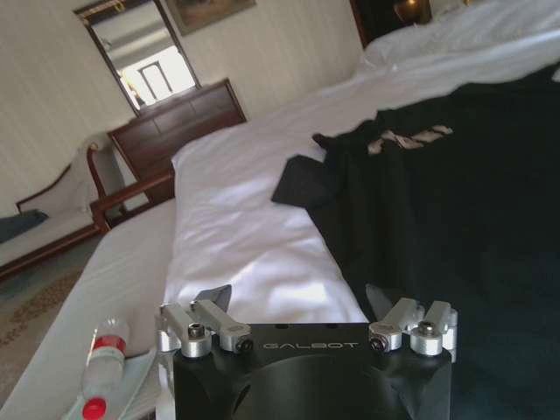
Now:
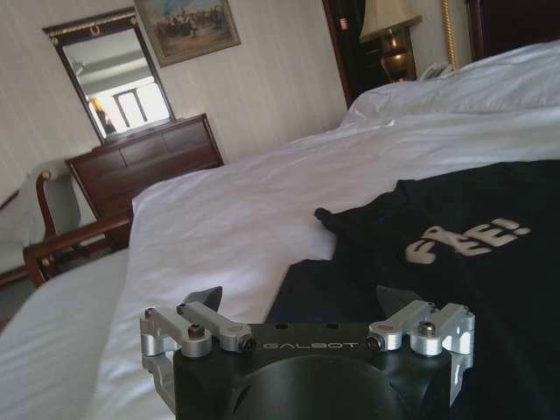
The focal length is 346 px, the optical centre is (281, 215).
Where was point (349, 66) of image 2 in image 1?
[365, 15]
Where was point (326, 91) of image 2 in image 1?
[344, 43]
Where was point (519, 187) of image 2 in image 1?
[460, 103]
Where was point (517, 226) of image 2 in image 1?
[447, 127]
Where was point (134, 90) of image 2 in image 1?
[157, 62]
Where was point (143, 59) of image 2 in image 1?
[164, 30]
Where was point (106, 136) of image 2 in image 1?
[139, 108]
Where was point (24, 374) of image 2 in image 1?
[114, 280]
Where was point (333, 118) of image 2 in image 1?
[351, 69]
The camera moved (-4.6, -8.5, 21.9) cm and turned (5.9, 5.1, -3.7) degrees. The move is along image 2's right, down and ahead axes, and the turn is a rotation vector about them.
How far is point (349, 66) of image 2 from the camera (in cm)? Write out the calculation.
Match in image 1: (365, 15)
Lens distortion: small
With the camera's turn undone = (365, 15) rotated by (-5.9, -5.1, 3.7) degrees = (340, 67)
Shift in x = 340 − 349 = -9 px, too small to triangulate
Estimated depth ≈ 355.6 cm
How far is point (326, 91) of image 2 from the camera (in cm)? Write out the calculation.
Match in image 1: (344, 43)
Lens distortion: small
With the camera's turn undone = (344, 43) rotated by (-5.9, -5.1, 3.7) degrees = (320, 90)
Shift in x = 320 − 326 = -6 px, too small to triangulate
Estimated depth ≈ 371.6 cm
